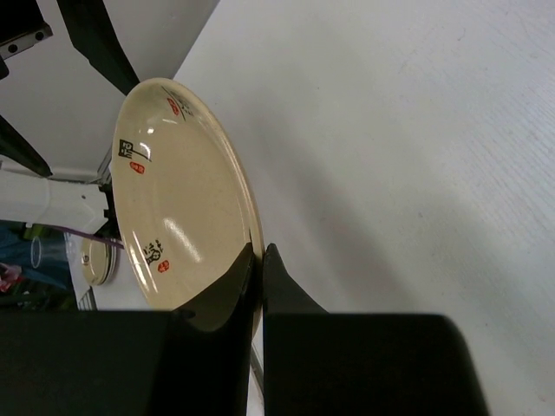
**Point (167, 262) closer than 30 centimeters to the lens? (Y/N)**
Y.

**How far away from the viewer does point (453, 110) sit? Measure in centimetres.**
About 33.3 centimeters.

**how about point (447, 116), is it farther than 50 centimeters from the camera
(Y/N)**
N.

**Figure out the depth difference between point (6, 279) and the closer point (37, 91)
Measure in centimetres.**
About 148.0 centimeters.

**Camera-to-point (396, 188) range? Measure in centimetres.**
About 36.9 centimeters.

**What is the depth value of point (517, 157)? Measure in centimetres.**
About 29.7 centimeters.

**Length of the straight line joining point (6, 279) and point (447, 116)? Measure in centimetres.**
About 268.9 centimeters.

